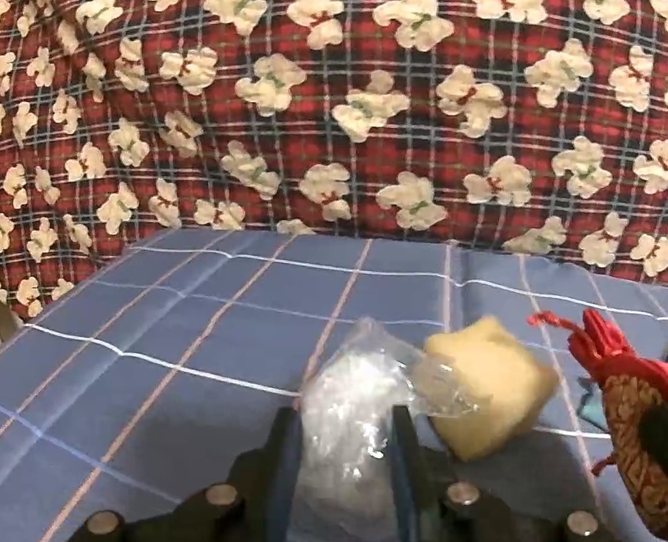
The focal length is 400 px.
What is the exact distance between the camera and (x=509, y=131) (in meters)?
0.370

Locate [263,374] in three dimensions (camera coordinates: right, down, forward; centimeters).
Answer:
(-4.6, 6.6, 24.8)

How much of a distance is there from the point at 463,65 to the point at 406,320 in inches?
10.25

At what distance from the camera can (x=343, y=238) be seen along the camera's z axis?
463 mm

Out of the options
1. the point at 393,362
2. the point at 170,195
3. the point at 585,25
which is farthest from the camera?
the point at 170,195

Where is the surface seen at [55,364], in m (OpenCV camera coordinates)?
(-0.211, 0.064, 0.240)

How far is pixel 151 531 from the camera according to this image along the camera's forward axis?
0.063m

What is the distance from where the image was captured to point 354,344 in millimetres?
143

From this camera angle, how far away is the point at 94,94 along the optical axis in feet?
1.524

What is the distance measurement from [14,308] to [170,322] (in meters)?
0.566

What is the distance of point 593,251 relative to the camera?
1.370 ft

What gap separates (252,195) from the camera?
0.483m

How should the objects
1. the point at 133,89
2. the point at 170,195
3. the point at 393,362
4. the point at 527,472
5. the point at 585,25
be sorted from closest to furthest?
the point at 393,362
the point at 527,472
the point at 585,25
the point at 133,89
the point at 170,195

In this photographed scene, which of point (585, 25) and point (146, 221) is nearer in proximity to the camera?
point (585, 25)

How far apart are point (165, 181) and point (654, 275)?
0.675m

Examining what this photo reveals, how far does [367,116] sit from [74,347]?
0.349 meters

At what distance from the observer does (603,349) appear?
146 mm

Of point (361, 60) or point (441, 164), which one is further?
point (441, 164)

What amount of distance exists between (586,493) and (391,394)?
139 mm

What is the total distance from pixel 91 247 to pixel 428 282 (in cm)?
52.1

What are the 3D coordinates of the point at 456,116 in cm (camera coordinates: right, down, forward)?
(12.3, -16.2, 37.4)

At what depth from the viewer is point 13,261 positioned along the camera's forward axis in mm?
565
